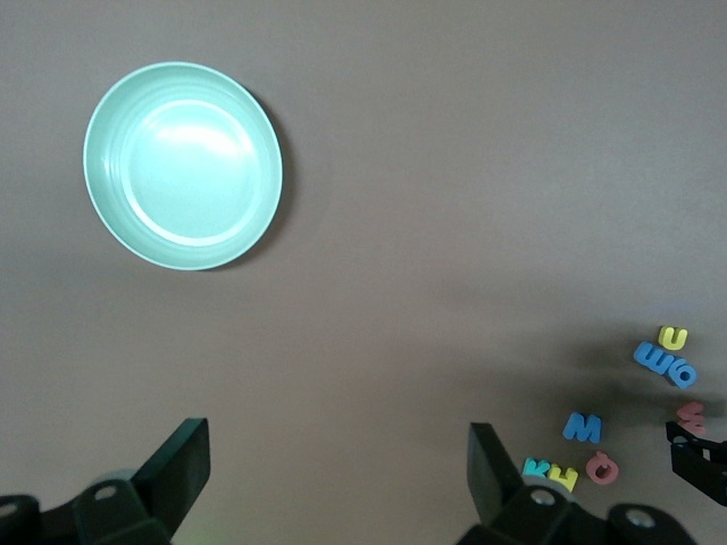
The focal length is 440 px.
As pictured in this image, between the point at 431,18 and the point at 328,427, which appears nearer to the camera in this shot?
the point at 431,18

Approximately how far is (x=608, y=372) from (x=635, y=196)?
0.625 feet

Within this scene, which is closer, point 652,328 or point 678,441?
point 678,441

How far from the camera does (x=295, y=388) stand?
0.495m

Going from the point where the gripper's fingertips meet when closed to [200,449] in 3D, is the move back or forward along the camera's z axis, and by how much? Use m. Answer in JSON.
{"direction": "back", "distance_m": 0.020}

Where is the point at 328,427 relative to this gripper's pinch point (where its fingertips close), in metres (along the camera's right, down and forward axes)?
(-0.033, 0.110, 0.339)

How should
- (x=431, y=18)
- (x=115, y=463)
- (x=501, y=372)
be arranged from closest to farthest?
1. (x=431, y=18)
2. (x=501, y=372)
3. (x=115, y=463)

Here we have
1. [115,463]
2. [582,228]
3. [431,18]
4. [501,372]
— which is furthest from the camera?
[115,463]

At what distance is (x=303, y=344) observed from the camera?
1.591 feet

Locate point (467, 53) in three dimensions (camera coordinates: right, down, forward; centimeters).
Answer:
(9.7, -21.6, 42.4)

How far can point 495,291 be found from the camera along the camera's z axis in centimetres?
46.7

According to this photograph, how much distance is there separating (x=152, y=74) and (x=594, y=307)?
503 millimetres

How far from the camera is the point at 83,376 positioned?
1.649 feet

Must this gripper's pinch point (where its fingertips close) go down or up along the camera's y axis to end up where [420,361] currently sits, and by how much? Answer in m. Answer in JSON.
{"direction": "down", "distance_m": 0.031}

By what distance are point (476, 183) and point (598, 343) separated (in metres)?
0.219

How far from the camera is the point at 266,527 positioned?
1.742 ft

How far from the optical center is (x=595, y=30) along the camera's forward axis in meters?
0.416

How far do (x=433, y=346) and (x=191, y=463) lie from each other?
0.367 meters

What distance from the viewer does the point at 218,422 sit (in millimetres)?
507

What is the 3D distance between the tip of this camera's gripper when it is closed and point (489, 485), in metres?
0.060

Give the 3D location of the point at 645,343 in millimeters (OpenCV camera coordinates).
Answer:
(298, 71, 468)

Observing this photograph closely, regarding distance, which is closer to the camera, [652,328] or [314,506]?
[652,328]

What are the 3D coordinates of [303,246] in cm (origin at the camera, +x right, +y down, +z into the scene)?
(-6.6, -3.2, 46.4)

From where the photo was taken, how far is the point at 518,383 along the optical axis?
0.485 meters

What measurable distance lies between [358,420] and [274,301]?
166 mm

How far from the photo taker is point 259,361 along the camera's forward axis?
0.491 metres

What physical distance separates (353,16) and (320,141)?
12.1cm
